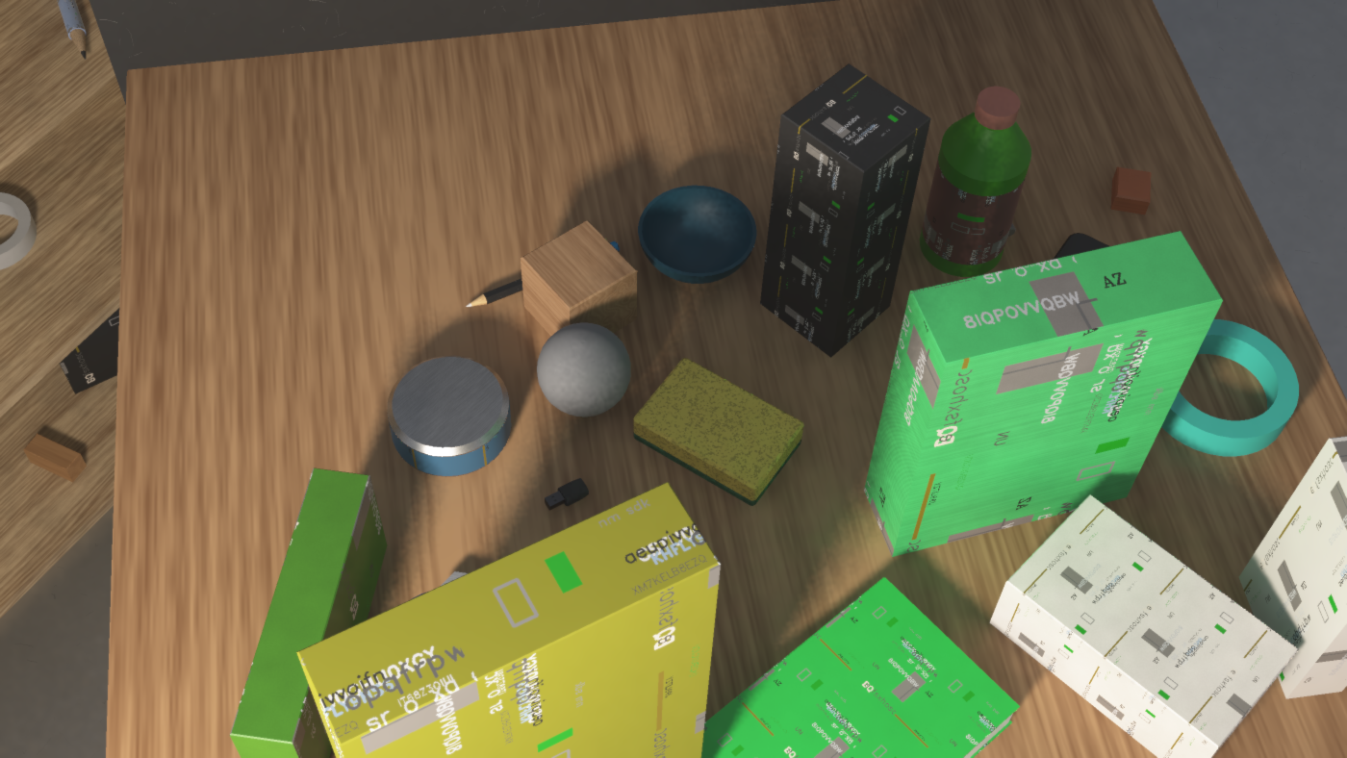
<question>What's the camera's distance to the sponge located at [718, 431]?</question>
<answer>around 1.143 meters</answer>
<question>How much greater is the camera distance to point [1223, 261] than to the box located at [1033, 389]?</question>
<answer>around 0.292 meters</answer>
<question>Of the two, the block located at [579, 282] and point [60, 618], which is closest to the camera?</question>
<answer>the block located at [579, 282]</answer>
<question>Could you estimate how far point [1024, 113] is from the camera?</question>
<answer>around 1.363 meters</answer>
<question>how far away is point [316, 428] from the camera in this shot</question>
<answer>around 1.167 meters</answer>
